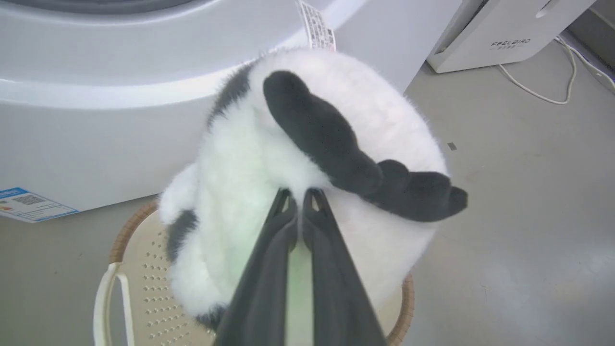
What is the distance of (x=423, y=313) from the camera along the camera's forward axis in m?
0.38

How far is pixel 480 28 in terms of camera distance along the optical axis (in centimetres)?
52.1

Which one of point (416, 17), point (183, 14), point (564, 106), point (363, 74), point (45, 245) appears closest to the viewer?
point (363, 74)

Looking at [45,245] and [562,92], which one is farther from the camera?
[562,92]

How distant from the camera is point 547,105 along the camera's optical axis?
649mm

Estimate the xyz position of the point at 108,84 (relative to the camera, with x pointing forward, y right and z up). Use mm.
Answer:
(222, -191, 81)

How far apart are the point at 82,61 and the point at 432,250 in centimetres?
55.1

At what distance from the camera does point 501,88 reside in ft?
2.17

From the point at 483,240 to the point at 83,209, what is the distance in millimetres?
731

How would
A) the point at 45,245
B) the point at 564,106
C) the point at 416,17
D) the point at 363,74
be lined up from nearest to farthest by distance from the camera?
the point at 363,74
the point at 416,17
the point at 45,245
the point at 564,106

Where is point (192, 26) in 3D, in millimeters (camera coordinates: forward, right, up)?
(206, -99, 125)

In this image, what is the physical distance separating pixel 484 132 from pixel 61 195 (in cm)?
85.8

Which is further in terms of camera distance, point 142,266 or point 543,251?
point 543,251

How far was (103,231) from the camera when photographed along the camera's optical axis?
0.40 meters

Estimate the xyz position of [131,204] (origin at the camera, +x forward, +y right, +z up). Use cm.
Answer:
(41.7, -31.1, -6.6)

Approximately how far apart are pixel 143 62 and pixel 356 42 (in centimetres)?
21.1

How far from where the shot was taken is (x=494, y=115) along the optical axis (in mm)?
612

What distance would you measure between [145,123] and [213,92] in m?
0.09

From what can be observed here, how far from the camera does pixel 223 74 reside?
0.25 metres

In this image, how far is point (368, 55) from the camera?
26.7 centimetres

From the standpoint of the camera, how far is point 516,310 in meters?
0.39

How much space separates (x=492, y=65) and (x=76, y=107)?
92.8 centimetres
